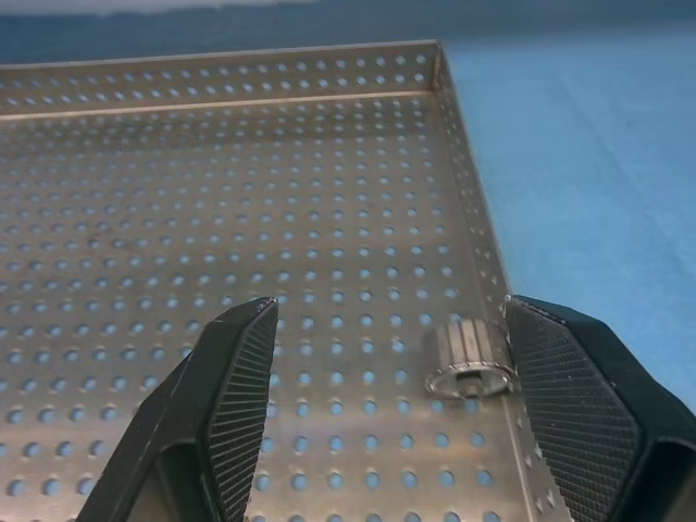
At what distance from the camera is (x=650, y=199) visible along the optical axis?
265mm

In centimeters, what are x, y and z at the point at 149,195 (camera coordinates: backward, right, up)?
(-28.6, -13.0, 4.4)

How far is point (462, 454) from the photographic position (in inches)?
7.32

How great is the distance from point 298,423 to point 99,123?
284 millimetres

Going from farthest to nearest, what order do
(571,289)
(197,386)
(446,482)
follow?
(571,289) → (446,482) → (197,386)

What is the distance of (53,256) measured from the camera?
0.850ft

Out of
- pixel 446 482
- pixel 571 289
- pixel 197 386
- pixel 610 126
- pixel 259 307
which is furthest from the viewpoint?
pixel 610 126

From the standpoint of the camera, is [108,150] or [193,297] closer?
[193,297]

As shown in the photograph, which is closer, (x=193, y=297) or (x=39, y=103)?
(x=193, y=297)

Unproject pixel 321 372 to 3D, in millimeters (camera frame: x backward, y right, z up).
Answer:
(-211, -11, -55)

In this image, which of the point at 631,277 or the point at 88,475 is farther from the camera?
the point at 631,277

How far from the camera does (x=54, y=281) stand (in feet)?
0.815

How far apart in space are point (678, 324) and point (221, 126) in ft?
1.029

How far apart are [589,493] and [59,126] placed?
39.9cm

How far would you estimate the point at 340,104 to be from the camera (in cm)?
32.7

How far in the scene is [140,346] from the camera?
0.734ft

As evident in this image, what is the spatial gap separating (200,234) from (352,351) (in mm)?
122

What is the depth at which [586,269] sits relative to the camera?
9.33 inches

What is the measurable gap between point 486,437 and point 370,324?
76 mm

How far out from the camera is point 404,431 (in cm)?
19.3

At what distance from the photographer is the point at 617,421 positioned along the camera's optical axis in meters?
0.063

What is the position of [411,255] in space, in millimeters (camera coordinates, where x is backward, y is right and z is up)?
(-248, 39, 3)

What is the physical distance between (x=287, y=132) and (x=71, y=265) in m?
0.169
